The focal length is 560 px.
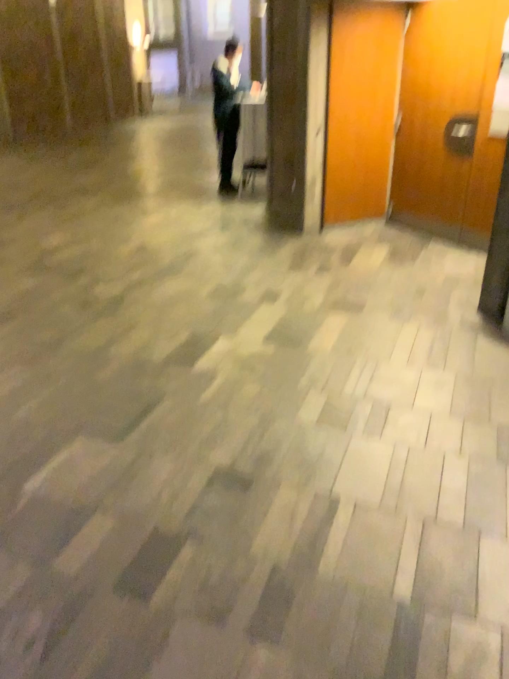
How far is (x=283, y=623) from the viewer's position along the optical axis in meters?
1.85

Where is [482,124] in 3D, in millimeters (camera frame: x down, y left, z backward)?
(-1769, -1955, -4809)

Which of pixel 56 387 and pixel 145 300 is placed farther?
pixel 145 300

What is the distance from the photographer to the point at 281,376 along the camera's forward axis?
11.1 feet

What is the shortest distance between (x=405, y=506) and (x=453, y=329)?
200 centimetres

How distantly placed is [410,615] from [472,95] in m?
4.48

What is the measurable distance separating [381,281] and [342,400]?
2.09 metres

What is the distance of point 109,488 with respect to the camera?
97.4 inches

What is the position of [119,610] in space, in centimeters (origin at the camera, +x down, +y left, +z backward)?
(94, 45, -190)

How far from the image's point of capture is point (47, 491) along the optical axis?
8.10ft

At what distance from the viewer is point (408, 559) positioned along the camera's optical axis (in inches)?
82.0

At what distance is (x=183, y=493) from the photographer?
8.02 ft

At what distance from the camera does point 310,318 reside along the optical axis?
4.20m

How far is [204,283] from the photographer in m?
4.94

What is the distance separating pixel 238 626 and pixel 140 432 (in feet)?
4.10

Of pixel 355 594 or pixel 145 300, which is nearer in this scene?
pixel 355 594

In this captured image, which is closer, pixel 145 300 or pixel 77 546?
pixel 77 546

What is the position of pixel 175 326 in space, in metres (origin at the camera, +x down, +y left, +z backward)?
(-0.04, 0.57, -4.11)

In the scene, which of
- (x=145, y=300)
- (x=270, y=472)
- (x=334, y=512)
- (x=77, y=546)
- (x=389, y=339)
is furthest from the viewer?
(x=145, y=300)

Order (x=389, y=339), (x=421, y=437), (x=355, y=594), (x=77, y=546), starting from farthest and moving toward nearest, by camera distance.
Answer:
(x=389, y=339) → (x=421, y=437) → (x=77, y=546) → (x=355, y=594)

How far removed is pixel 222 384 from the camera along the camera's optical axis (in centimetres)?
332

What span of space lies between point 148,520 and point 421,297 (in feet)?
10.2

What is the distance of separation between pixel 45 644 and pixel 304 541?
3.14 ft
